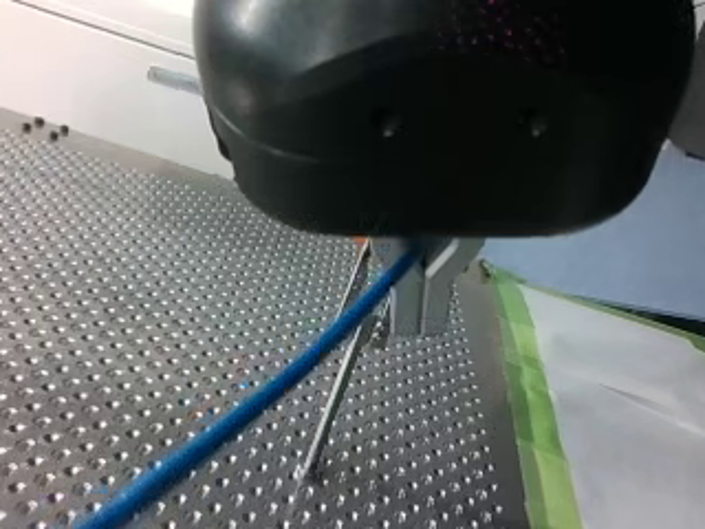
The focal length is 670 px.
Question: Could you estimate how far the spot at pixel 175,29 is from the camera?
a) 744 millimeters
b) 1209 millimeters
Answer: b

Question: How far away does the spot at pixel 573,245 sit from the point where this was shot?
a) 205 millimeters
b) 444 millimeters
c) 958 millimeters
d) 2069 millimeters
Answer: c

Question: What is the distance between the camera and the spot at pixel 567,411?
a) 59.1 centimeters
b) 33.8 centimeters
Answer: a

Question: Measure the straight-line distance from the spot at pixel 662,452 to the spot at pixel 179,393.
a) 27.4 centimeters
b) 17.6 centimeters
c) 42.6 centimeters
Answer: c

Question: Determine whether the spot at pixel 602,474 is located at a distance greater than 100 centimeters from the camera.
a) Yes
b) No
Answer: b

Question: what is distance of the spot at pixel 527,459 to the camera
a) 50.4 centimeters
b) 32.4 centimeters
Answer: a

